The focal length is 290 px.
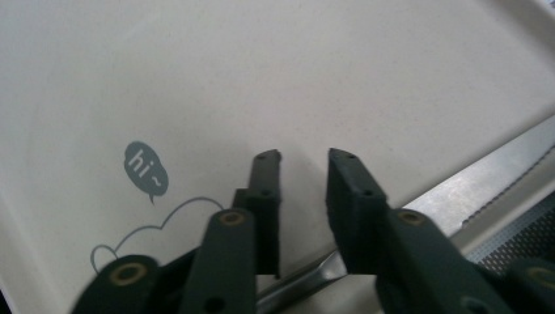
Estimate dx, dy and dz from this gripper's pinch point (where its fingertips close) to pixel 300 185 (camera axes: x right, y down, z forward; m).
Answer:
(0.002, 0.007, 0.019)

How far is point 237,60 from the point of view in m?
0.144

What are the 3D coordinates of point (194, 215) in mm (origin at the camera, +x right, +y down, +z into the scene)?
(-40, 28, 137)

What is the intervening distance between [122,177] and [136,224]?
25 mm

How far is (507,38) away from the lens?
0.126m

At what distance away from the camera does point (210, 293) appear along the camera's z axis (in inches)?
1.94

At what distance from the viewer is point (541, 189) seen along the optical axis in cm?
11.0

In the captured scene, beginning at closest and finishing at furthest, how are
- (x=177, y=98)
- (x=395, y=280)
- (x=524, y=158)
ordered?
(x=395, y=280) < (x=524, y=158) < (x=177, y=98)

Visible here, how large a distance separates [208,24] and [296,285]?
0.136 meters

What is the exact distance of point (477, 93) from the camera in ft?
0.411

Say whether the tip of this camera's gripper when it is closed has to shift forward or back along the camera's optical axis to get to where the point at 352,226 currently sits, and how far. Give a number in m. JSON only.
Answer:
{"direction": "back", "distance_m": 0.037}

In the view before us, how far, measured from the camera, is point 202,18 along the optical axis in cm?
15.0

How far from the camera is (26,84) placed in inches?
6.33

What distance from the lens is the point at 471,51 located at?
128 millimetres

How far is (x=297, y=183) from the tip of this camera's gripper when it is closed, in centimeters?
2.0

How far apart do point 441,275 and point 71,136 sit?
17.7 cm

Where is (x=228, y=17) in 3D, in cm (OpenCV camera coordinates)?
(-2.5, -7.2, 14.8)

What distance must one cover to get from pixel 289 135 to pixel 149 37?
94mm

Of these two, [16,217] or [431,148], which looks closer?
[431,148]

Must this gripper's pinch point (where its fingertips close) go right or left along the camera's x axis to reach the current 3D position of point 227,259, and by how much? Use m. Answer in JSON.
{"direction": "left", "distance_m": 0.019}

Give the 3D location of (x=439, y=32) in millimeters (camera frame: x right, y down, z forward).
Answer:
(75, -58, 131)

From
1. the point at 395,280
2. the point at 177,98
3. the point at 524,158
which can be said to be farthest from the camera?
the point at 177,98

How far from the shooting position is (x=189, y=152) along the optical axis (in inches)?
5.58

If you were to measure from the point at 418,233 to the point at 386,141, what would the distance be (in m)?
0.071

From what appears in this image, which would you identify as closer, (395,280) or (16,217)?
(395,280)

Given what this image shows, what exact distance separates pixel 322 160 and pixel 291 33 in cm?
6.5
